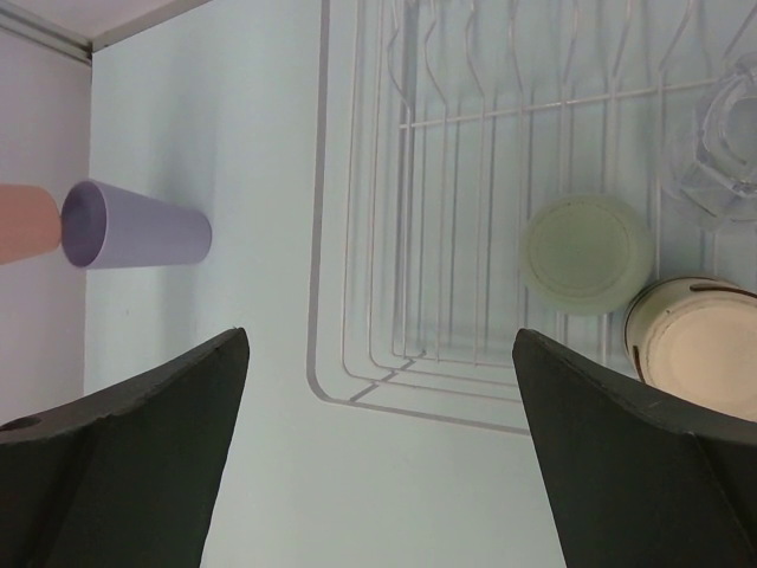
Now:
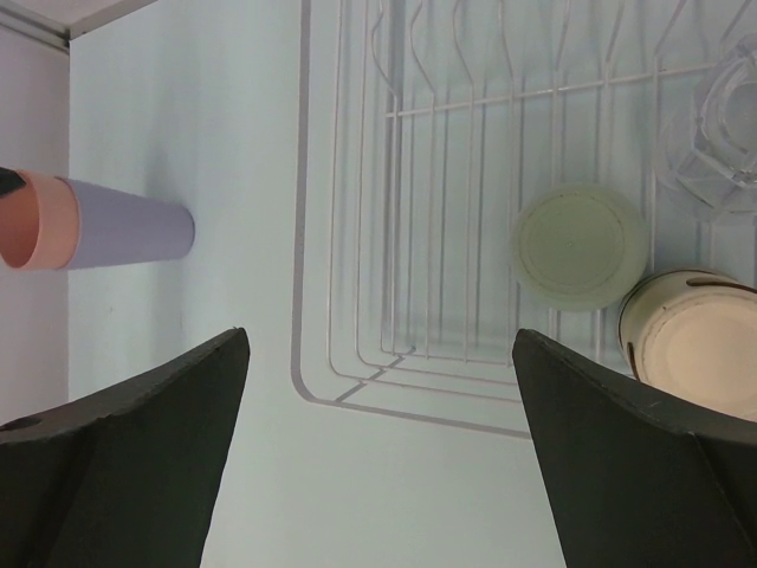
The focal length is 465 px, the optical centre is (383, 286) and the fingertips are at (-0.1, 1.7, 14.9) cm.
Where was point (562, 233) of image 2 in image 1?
[569, 239]
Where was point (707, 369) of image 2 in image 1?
[709, 371]
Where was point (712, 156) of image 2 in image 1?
[713, 168]
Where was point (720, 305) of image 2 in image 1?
[722, 309]
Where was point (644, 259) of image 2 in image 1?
[649, 266]
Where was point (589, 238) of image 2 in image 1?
[595, 244]
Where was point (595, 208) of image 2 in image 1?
[601, 216]
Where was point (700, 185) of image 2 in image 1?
[703, 195]
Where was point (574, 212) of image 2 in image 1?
[581, 220]
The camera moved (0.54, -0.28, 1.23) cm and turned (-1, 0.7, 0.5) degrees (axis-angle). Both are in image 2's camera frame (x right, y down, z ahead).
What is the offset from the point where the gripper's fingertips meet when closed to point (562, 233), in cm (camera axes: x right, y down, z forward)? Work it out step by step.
Same point in image 1: (569, 239)
Lens distortion: small
With the camera's turn undone = (569, 239) rotated by (1, -0.7, -0.5) degrees = (562, 229)
Shift in y = 229 - 233 = -4 px, too small to triangulate
Estimated depth ≈ 20.8 cm
Right of the camera = (x - centre x) × depth / focal length = (562 - 383) × 20.8 / 465 = 8.0 cm
Down from the camera = (y - centre y) × depth / focal length = (233 - 286) × 20.8 / 465 = -2.4 cm
Offset = (right, down, depth) - fingertips = (8.0, -2.4, 20.8) - (-0.1, 1.7, 14.9) = (8.1, -4.1, 5.9) cm
Between the fingers? no
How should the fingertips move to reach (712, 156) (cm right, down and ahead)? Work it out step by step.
Same point in image 1: (713, 168)
Lens distortion: small
With the camera's turn undone = (713, 168) rotated by (1, -0.7, -0.5) degrees = (705, 158)
Shift in x = 705 - 712 = -7 px, too small to triangulate
Estimated depth ≈ 19.8 cm
Right of the camera ≈ 14.2 cm
Down from the camera ≈ -5.6 cm
Offset = (right, down, depth) - fingertips = (14.2, -5.6, 19.8) - (-0.1, 1.7, 14.9) = (14.3, -7.3, 4.9) cm
Between the fingers? no
